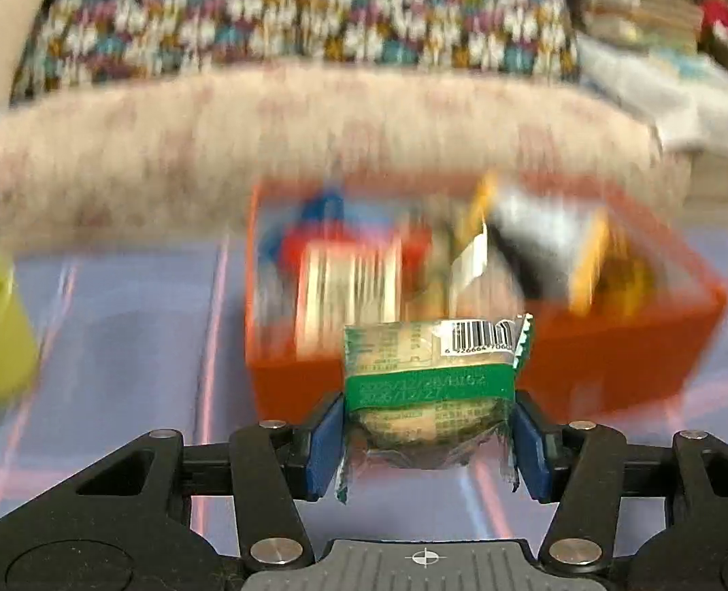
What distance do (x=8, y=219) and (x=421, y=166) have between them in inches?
28.06

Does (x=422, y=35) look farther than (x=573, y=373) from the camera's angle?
Yes

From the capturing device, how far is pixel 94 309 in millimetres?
387

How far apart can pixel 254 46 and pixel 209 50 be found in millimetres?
111

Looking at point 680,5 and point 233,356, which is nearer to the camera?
point 233,356

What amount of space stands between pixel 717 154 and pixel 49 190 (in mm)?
1329

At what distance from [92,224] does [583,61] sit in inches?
49.82

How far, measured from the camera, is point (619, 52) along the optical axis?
1.12 meters

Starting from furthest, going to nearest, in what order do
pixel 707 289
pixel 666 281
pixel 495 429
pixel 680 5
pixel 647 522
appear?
1. pixel 680 5
2. pixel 666 281
3. pixel 707 289
4. pixel 647 522
5. pixel 495 429

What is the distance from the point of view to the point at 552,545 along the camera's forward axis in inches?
2.41

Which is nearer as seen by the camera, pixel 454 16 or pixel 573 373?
pixel 573 373

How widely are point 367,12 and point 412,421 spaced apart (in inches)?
49.76

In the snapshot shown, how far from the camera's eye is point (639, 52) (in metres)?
1.09

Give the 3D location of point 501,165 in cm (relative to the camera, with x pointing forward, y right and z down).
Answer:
(82.2, 23.1, -22.2)

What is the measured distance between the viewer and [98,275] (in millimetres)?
426

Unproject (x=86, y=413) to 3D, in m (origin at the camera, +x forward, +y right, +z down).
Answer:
(0.301, -0.190, 0.079)

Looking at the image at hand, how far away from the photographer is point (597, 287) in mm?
274

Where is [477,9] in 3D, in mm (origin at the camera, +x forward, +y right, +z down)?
(1193, 285, -775)

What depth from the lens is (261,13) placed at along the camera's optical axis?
114.1cm

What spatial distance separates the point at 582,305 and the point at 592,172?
71.0 cm

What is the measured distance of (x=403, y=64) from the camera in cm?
112.0

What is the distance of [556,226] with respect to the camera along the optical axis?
0.27m

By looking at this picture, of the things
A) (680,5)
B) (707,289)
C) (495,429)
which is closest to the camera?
(495,429)
